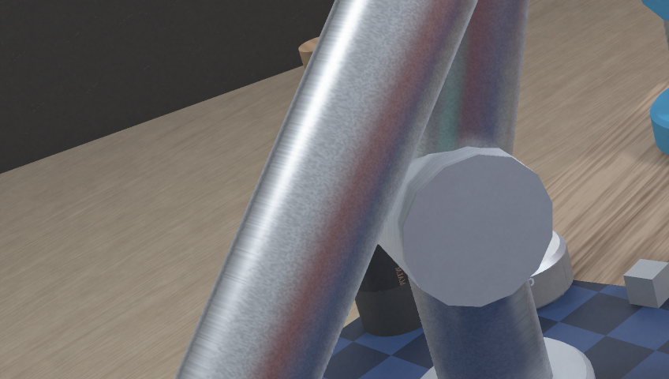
> For this image, is the camera closer to pixel (56, 238) or not, when compared with the cube at (648, 283)? (Y/N)
N
> Which has more distance from the camera: pixel (627, 125) or pixel (353, 315)? Tell me briefly.
When pixel (353, 315) and pixel (627, 125) are compared by camera distance, the farther is pixel (353, 315).
> distance the cube at (648, 283) and pixel (111, 269)
Tell me briefly.
As the crow flies, the cube at (648, 283) to pixel (111, 269) is 2.83 m.
> How far is pixel (352, 312) to pixel (627, 125)? Tell me briefly.
The vector from pixel (352, 312) to pixel (627, 125) has a length of 1.89 m.
> distance camera pixel (648, 302)
Tell me briefly.
In camera coordinates, pixel (648, 302) has a depth of 1.07 m.
